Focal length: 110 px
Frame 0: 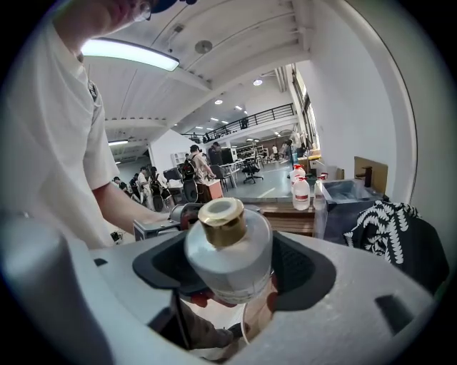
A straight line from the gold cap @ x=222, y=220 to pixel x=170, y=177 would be 4.48 m long.
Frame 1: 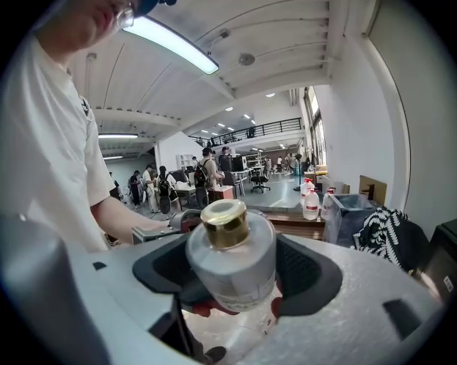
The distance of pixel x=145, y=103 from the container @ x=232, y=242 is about 3.06 m.
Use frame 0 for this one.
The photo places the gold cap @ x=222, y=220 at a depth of 0.06 m.
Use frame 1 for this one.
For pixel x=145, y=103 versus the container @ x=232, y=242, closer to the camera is the container @ x=232, y=242.
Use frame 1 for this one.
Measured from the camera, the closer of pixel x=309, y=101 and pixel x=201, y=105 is pixel x=201, y=105.
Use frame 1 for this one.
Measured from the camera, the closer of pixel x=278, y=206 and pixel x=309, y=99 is pixel x=278, y=206.
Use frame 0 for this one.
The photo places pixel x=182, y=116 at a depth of 2.61 m.
